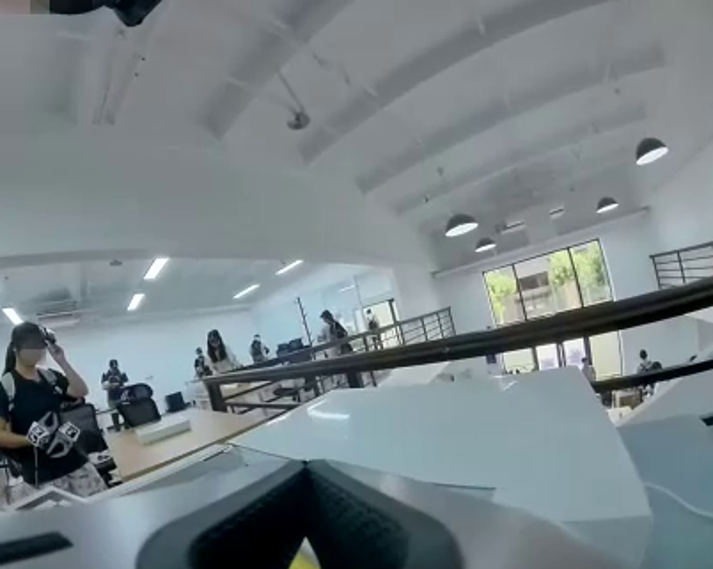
Input: How far is it from the surface at (375, 422) over to the surface at (353, 305)?
A. 4.87 m
B. 10.10 m
C. 20.95 m
Output: A
Input: Based on this photo, what's the distance between the surface at (180, 137) and the surface at (215, 381)?
A. 0.26 m
B. 0.56 m
C. 1.21 m
D. 2.59 m
Output: D
Input: I need to know: is the surface at (387, 194) over 10 m from the camera?
A. Yes
B. No
Output: B
Input: Does the gap between the lens and the surface at (215, 381) exceed 3.2 m?
A. No
B. Yes
Output: A
Input: I want to know how far the surface at (375, 422) is from the camera.
A. 0.31 m
B. 0.15 m
C. 0.03 m
D. 0.07 m
Output: A
Input: Tell me the distance from the camera to the surface at (353, 305).
A. 5.18 m
B. 7.53 m
Output: A
Input: Let me know the depth of the surface at (180, 137).
A. 9.58 m
B. 3.81 m
C. 6.04 m
D. 2.40 m
Output: D
